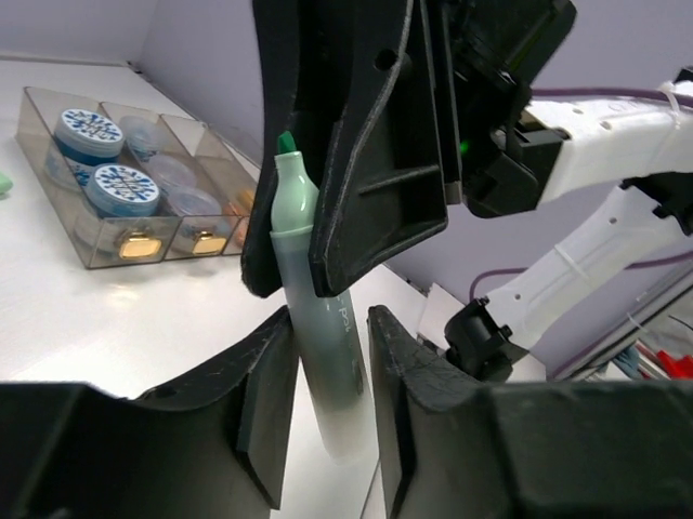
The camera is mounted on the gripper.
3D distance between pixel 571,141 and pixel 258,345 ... 27 cm
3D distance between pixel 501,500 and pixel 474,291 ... 79 cm
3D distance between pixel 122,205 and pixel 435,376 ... 39 cm
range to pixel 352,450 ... 13 cm
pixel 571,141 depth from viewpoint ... 28 cm
